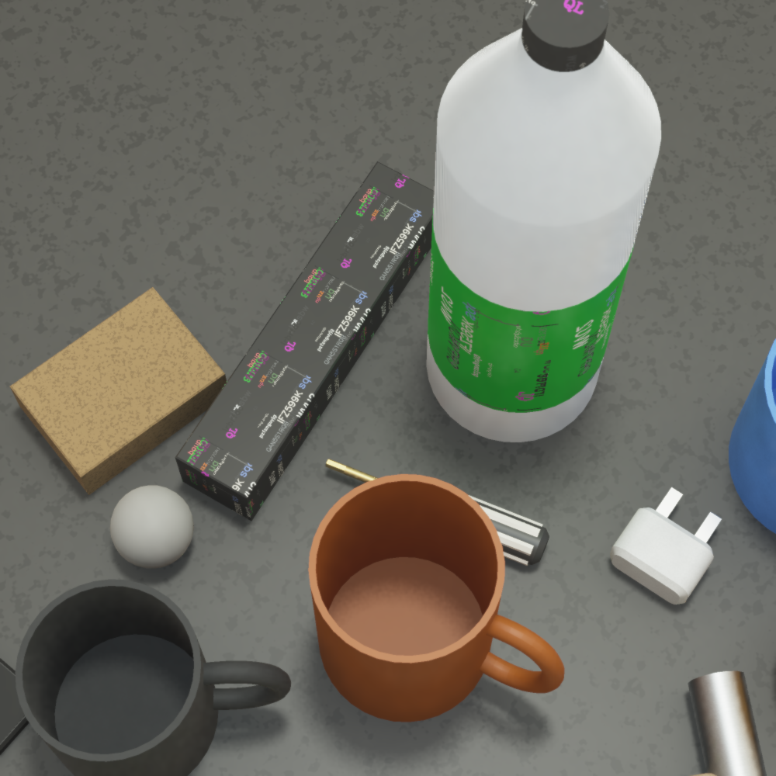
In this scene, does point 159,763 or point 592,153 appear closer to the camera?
point 592,153

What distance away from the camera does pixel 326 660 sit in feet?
2.753

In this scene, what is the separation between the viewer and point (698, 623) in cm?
87.7

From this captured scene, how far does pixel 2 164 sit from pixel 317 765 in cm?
36.4

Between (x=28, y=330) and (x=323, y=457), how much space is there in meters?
0.168

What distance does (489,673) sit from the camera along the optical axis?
838mm

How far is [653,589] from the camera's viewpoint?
877mm

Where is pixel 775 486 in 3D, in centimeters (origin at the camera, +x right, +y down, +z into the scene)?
(18.1, 4.6, 85.3)

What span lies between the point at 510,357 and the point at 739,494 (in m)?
0.160

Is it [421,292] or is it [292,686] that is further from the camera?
[421,292]

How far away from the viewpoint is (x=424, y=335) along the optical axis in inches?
36.82

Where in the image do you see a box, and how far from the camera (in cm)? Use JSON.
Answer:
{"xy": [310, 343], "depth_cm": 89.4}

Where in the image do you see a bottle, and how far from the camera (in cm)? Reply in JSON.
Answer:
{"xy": [535, 219], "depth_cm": 69.7}

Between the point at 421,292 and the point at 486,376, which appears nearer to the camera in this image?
the point at 486,376

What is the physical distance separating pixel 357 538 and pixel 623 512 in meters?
0.145

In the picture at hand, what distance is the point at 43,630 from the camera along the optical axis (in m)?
0.798

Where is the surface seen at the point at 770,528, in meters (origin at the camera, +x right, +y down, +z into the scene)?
(0.188, 0.069, 0.892)

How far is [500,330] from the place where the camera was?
0.794 metres

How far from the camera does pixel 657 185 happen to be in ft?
3.178
